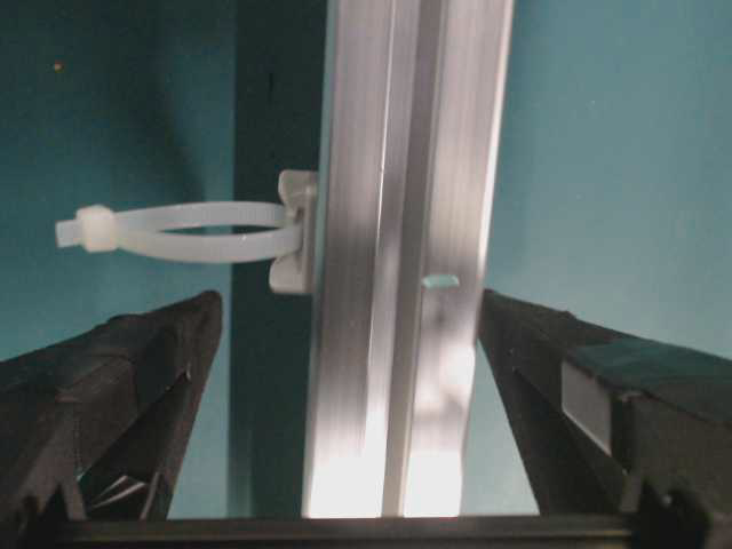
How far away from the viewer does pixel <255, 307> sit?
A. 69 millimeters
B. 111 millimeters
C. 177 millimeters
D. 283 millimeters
C.

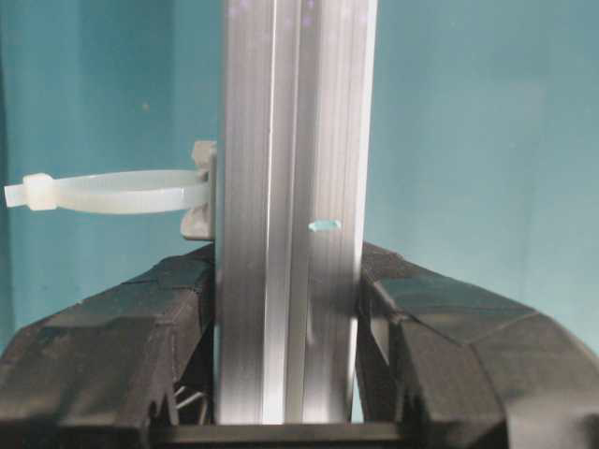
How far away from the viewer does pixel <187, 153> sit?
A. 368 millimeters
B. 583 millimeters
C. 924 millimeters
A.

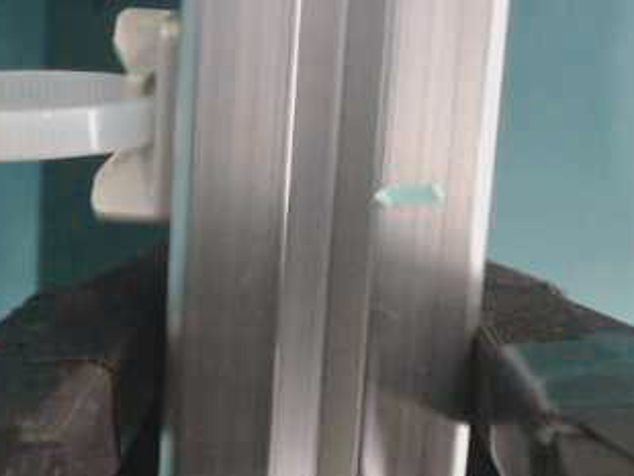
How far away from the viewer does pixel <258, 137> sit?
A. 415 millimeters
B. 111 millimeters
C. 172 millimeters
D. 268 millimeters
B.

